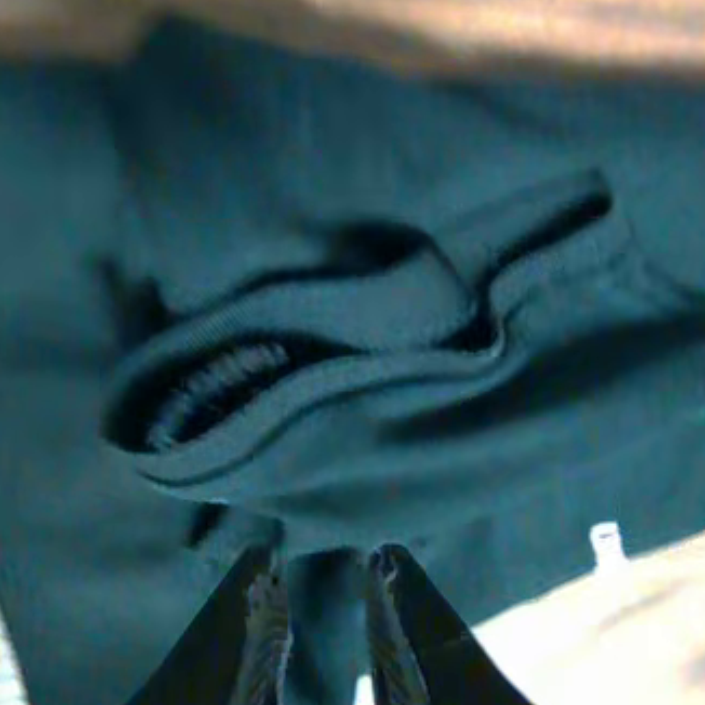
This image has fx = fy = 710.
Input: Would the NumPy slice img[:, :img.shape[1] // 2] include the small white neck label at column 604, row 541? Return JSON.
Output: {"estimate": "no"}
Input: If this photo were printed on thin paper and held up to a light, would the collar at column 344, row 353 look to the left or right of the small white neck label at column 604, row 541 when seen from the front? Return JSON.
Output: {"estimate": "left"}
